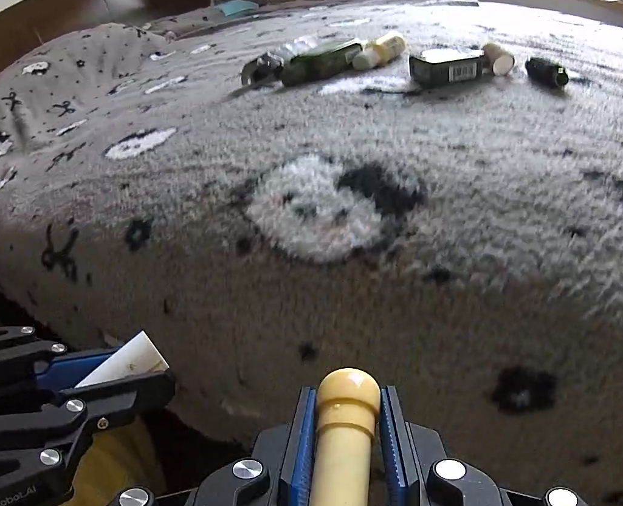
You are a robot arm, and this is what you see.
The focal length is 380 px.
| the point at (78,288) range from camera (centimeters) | 27.7 |
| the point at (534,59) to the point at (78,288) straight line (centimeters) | 47.7 |
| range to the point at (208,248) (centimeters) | 20.7 |
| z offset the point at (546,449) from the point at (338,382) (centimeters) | 2.3 |
